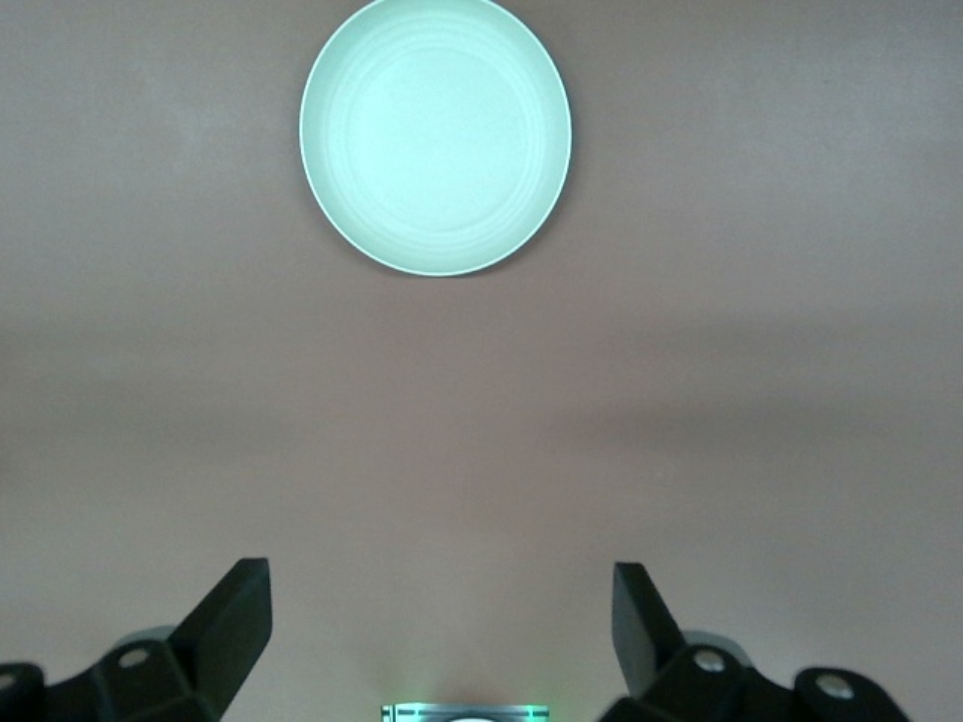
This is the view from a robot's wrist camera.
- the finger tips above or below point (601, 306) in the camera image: below
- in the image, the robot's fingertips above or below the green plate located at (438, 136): below
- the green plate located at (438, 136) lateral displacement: left: 0.03m
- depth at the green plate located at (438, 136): 0.50m
